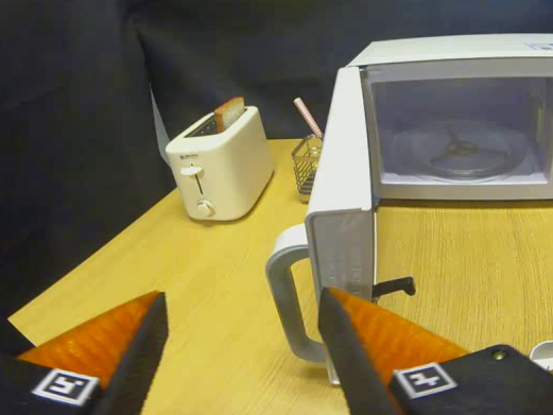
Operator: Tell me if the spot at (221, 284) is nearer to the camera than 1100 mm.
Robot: yes
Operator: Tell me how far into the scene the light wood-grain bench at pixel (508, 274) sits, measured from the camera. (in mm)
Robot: about 326 mm
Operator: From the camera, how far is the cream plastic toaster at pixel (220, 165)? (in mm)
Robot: about 509 mm
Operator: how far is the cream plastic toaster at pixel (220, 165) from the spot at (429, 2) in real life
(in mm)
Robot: about 564 mm
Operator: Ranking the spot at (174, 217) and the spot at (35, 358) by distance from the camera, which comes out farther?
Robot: the spot at (174, 217)
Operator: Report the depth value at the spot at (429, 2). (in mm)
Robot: about 539 mm
